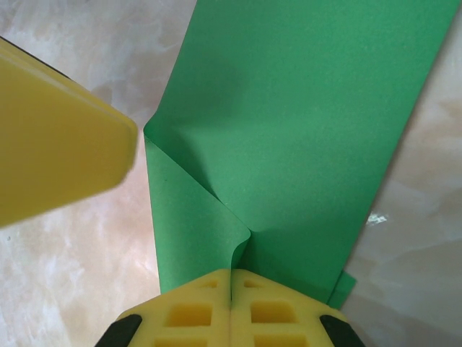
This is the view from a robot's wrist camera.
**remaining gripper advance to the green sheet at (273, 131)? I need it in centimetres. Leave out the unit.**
2.1

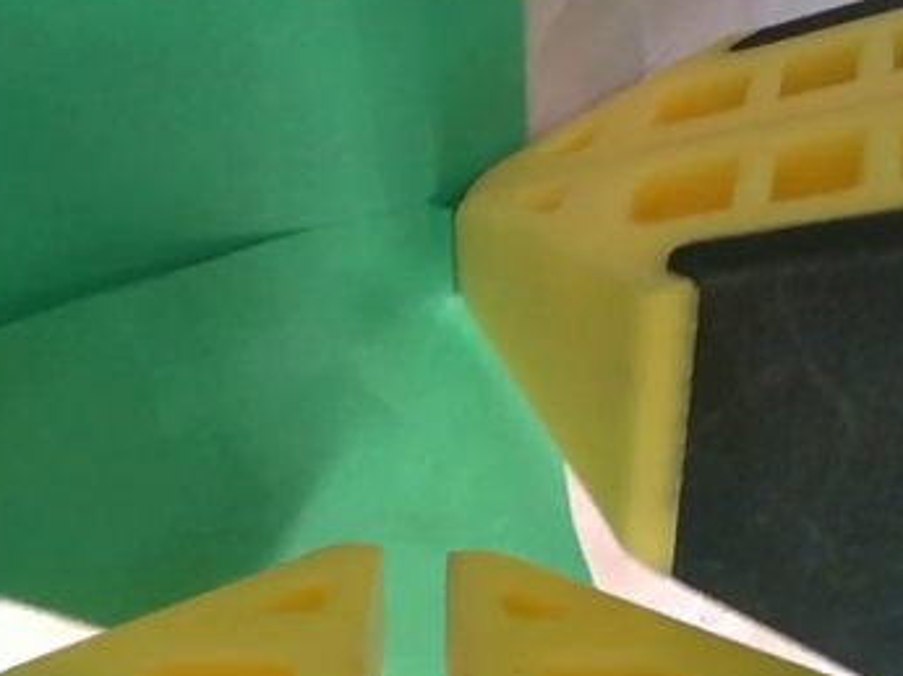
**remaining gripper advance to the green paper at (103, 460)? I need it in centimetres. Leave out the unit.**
0.9

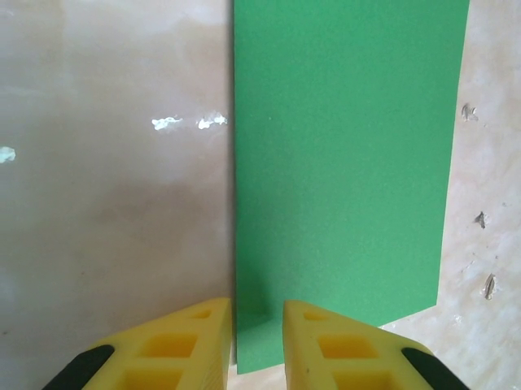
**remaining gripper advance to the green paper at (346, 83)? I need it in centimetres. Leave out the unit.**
3.6

